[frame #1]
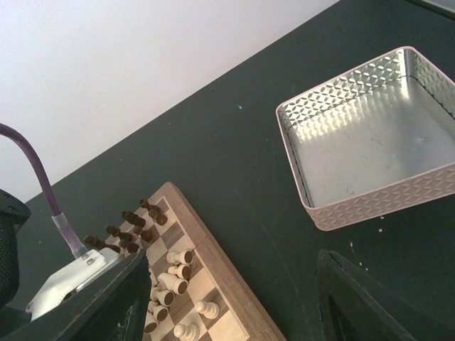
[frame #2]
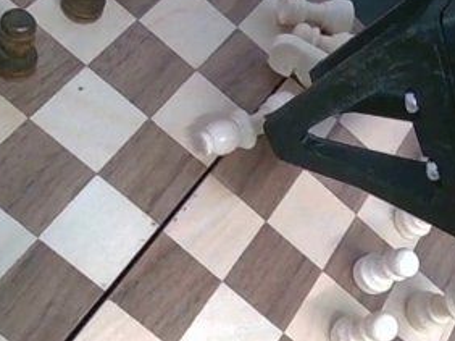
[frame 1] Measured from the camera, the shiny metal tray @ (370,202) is 260 mm away.
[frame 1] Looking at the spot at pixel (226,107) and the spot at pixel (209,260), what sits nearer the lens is the spot at pixel (209,260).
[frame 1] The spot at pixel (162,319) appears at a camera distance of 304 mm.
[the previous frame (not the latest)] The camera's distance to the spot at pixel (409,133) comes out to 309 mm.
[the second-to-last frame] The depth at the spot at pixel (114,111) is 661 mm.
